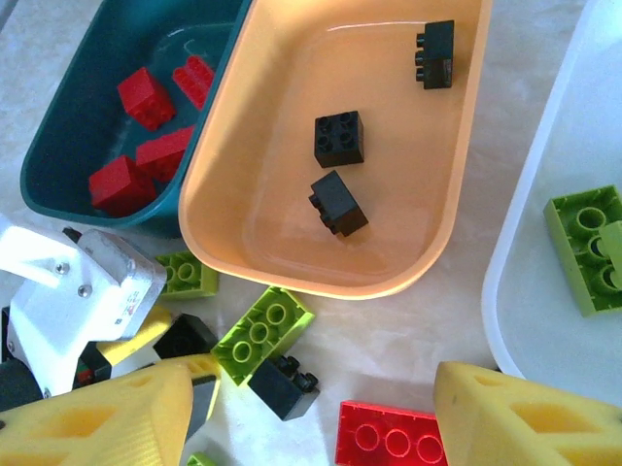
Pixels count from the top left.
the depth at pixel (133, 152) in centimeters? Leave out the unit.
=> 36.0
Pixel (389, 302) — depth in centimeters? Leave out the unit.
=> 24.3
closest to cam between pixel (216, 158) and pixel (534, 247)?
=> pixel (534, 247)
